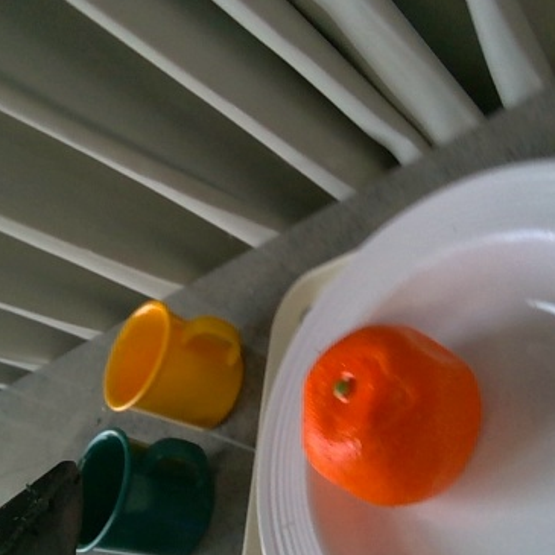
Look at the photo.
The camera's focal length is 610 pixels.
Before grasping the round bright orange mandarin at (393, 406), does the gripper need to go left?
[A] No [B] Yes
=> [A] No
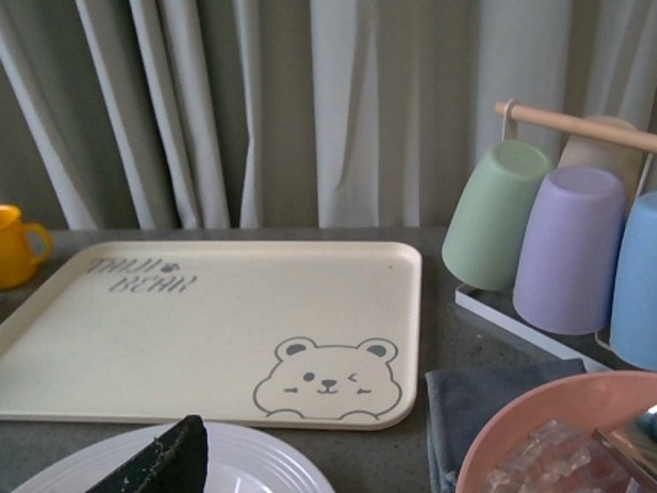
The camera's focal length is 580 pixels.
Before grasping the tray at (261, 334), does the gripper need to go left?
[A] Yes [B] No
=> [A] Yes
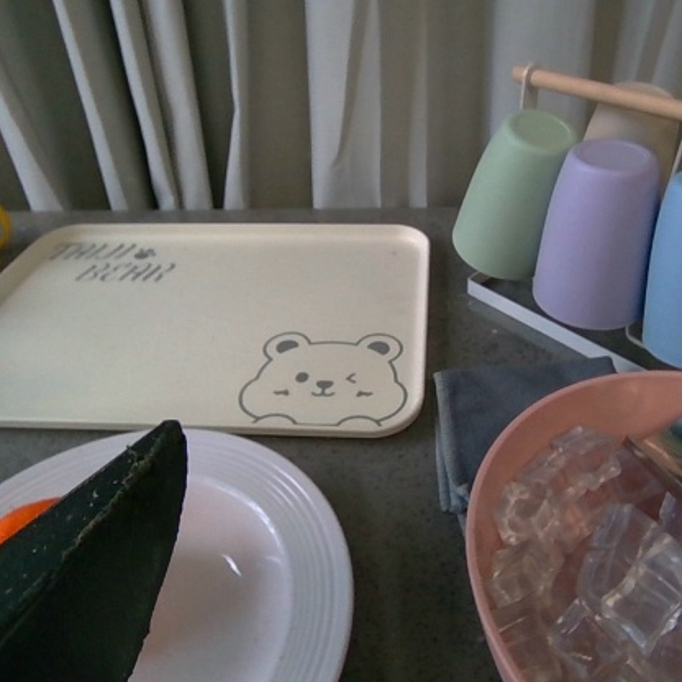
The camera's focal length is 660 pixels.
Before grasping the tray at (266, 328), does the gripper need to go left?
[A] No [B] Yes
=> [B] Yes
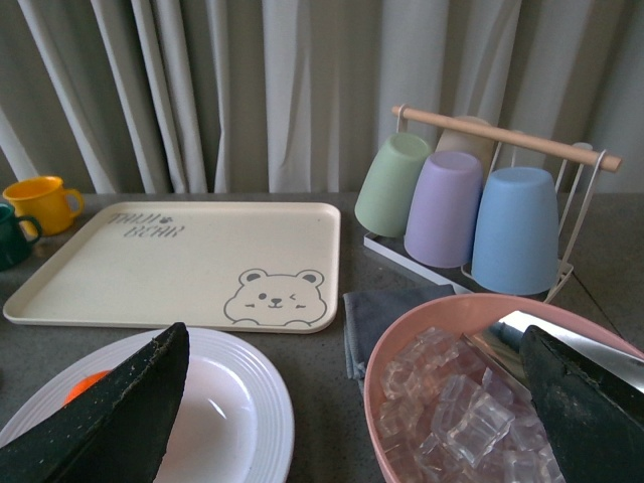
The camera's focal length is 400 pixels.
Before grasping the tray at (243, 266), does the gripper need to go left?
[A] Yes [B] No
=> [A] Yes
